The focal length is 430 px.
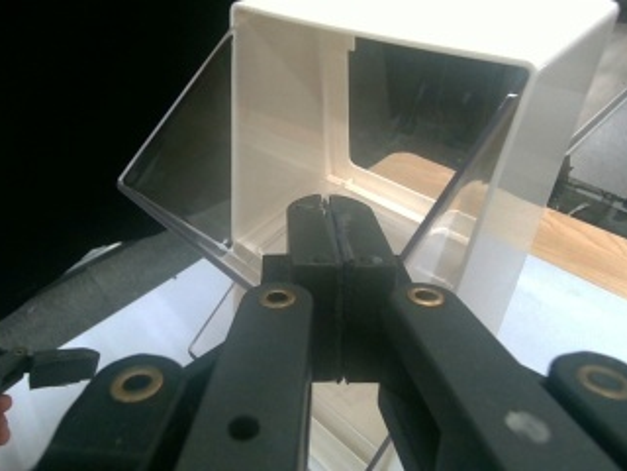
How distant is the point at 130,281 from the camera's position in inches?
54.32

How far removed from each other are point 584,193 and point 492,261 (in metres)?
1.77

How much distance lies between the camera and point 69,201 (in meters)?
1.05

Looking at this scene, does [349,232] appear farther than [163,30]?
No

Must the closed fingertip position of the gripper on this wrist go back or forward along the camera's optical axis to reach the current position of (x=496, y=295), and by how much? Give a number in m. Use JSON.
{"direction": "forward", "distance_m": 0.101}

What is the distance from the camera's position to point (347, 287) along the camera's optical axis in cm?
8.5

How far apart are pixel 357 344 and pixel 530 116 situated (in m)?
0.09

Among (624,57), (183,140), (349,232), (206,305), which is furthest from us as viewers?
(624,57)

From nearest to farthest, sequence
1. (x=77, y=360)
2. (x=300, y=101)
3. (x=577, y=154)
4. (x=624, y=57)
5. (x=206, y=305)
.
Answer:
(x=300, y=101)
(x=77, y=360)
(x=206, y=305)
(x=577, y=154)
(x=624, y=57)

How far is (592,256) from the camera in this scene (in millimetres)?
435

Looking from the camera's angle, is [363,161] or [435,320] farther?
[363,161]

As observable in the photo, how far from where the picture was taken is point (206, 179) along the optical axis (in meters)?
0.22

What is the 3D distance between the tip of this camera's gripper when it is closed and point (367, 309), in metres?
0.03

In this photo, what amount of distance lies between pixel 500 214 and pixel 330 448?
0.683 feet

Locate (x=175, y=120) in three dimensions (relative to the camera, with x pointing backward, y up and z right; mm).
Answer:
(-190, 52, -63)

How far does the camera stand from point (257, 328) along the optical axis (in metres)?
0.07

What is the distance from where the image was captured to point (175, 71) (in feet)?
3.47

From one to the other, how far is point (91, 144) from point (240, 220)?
93.1cm

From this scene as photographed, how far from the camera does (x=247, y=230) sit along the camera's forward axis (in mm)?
253

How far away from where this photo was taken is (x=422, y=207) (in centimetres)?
26.5

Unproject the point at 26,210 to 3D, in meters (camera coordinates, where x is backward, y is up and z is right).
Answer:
(-0.979, 0.058, -0.683)

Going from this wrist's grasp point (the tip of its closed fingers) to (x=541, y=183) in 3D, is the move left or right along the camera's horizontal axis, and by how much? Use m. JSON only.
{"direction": "right", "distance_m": 0.091}

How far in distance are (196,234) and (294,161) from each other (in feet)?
0.35

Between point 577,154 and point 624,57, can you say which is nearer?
point 577,154

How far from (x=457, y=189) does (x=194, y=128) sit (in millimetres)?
130

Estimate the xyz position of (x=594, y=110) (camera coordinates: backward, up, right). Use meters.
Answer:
(-2.096, 0.600, 1.353)

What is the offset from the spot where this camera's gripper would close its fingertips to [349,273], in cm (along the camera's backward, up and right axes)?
(2.8, -0.1, 0.3)
